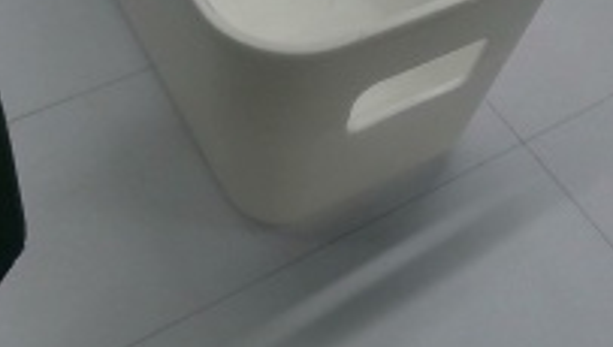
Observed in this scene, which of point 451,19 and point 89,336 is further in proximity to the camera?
point 89,336

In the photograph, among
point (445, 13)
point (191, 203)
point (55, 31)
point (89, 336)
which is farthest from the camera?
point (55, 31)

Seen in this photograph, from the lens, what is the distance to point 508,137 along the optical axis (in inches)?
9.32

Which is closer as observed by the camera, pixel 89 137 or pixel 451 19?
pixel 451 19

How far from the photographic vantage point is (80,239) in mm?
207

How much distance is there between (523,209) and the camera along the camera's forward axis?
22.2 centimetres

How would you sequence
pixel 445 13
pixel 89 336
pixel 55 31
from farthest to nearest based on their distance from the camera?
pixel 55 31
pixel 89 336
pixel 445 13

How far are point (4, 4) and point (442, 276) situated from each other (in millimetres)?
195

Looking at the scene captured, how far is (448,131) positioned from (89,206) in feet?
0.388

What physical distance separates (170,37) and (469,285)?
0.118 metres

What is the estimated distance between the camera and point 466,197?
0.223 m

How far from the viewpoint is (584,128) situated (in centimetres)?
24.1

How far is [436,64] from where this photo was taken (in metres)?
0.237

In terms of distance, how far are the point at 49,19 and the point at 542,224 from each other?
19.6 centimetres

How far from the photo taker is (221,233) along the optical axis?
0.211 m

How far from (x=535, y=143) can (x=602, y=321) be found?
6.6 centimetres

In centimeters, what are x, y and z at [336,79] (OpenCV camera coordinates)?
(0.6, -2.0, 13.9)

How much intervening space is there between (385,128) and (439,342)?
0.068m

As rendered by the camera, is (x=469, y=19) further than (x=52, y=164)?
No

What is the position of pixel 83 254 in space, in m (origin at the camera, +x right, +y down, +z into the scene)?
(-0.070, 0.025, 0.204)

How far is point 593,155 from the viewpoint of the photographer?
0.235 metres

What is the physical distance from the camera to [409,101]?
0.573ft

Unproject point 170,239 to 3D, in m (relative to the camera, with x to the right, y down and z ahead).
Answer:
(-0.043, 0.021, 0.209)
